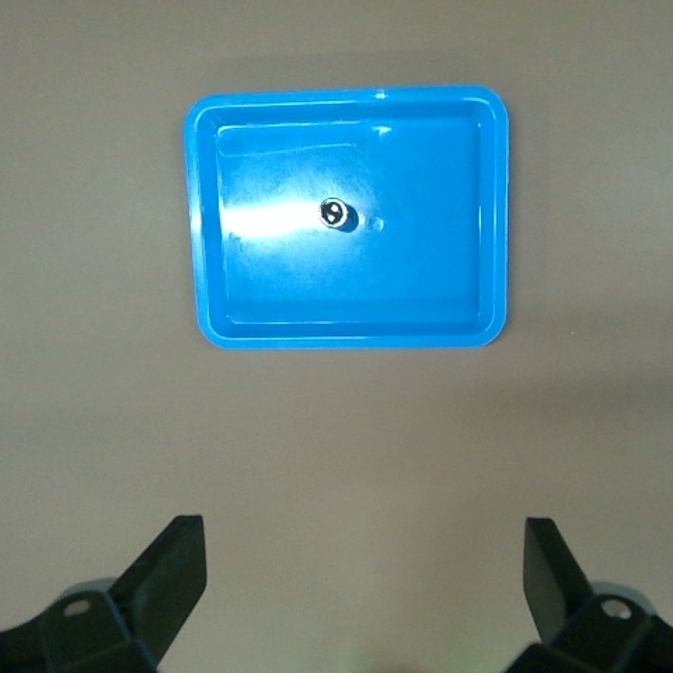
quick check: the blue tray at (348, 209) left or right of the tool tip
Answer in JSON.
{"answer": "left"}
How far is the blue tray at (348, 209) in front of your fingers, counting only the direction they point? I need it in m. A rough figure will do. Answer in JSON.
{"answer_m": 0.41}
